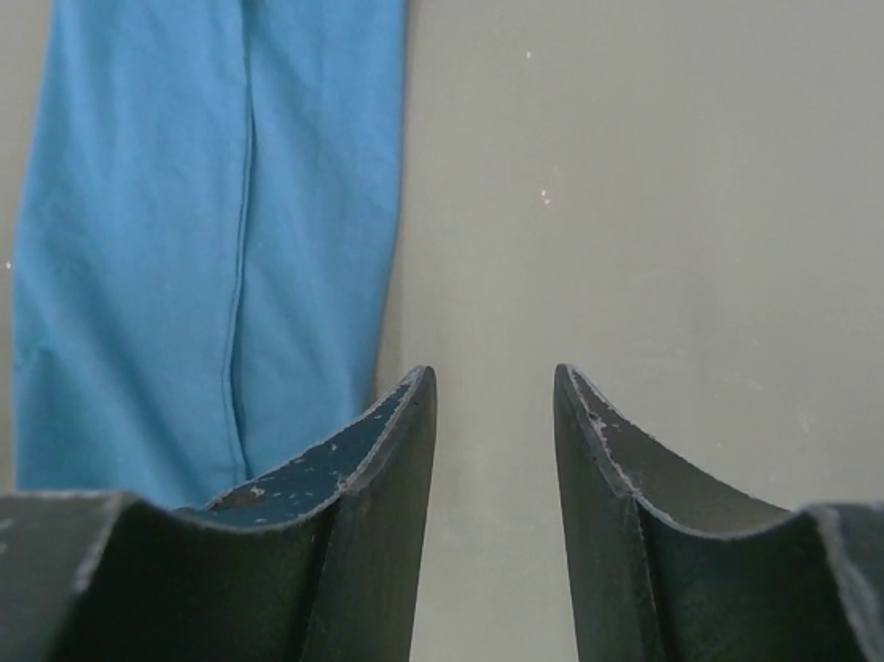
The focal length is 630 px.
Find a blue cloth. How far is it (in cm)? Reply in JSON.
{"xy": [211, 199], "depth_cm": 33.1}
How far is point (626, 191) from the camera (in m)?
0.34
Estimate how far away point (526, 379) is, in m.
0.32
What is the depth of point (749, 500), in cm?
7.5
